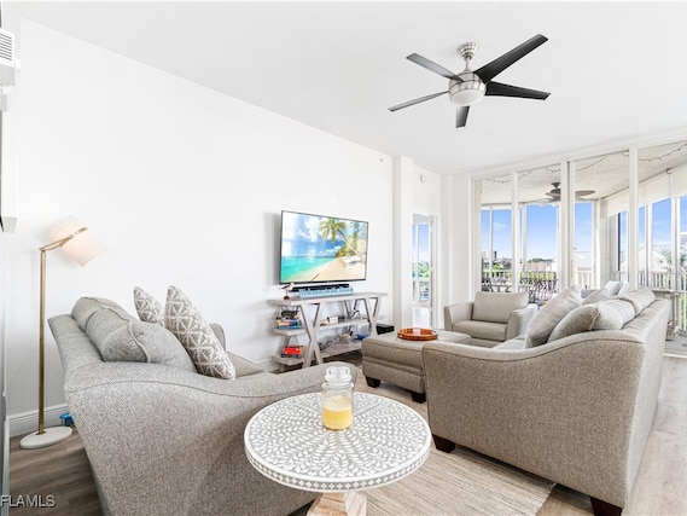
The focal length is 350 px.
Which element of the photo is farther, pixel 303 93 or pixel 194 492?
pixel 303 93

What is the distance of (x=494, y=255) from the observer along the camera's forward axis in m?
6.16

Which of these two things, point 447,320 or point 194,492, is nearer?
point 194,492

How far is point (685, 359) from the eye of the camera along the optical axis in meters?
4.09

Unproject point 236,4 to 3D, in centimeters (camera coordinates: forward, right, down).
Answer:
(231, -68, -163)

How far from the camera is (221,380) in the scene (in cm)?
138

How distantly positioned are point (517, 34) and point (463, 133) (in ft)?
6.62

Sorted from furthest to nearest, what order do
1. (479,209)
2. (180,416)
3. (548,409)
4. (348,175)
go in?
(479,209), (348,175), (548,409), (180,416)

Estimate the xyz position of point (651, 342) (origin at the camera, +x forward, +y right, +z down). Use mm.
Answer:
(1678, 1516, 415)

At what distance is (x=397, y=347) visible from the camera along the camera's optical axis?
281cm

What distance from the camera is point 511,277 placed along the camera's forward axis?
5872 millimetres

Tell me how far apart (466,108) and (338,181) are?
2028 mm

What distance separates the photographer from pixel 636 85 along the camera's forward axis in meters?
3.15

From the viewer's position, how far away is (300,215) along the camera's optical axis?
389 centimetres

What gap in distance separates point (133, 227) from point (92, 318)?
148cm

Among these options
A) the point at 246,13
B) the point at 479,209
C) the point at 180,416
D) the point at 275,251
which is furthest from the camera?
the point at 479,209

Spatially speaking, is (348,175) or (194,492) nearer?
(194,492)

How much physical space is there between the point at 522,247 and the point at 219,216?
4.78 metres

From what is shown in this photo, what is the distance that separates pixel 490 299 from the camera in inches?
169

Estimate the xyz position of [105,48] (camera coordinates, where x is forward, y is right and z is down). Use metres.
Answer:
(2.81, -1.82, -1.61)

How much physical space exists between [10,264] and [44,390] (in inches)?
34.1

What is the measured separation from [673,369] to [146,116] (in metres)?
5.78

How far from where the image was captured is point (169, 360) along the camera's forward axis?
1277mm
